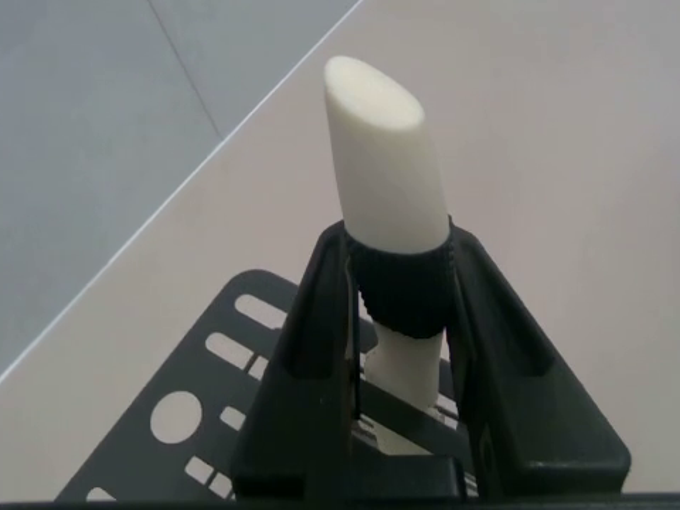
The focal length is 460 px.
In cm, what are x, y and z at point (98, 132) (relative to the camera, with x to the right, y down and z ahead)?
(-23.9, -12.2, 47.2)

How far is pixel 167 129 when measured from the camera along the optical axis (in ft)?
1.761

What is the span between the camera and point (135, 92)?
49.1cm

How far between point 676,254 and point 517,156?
7.15 inches

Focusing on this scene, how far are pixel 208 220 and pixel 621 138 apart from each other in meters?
0.460

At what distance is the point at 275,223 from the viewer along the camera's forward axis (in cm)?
50.8

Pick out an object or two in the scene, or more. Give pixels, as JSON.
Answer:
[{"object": "white handle", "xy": [387, 156]}]

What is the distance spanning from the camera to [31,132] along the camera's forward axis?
422 mm

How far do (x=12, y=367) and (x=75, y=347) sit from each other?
6.6 cm

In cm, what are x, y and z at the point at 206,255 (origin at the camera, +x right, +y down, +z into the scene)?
(-14.1, 0.1, 50.1)

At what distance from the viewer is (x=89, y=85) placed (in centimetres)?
45.0

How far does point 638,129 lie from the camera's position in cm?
48.0

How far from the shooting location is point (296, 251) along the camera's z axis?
47.5 cm

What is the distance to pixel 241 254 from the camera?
49.1 centimetres

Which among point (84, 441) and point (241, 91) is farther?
point (241, 91)

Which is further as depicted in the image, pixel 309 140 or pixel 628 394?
pixel 309 140

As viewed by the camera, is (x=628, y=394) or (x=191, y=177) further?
(x=191, y=177)

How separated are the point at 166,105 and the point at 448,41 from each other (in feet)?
1.311
